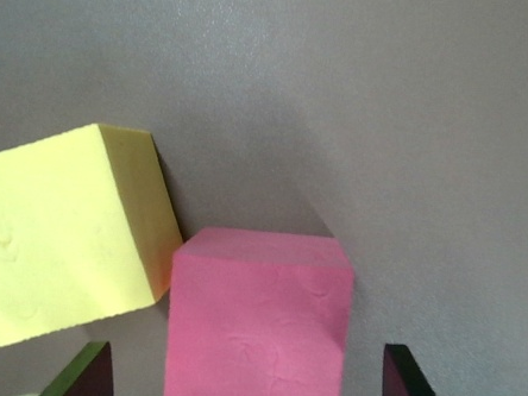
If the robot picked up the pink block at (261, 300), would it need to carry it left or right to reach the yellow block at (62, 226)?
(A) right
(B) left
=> (B)
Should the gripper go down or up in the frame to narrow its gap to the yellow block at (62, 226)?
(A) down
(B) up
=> (B)
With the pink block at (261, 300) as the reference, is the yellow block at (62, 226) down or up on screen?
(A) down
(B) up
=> (B)
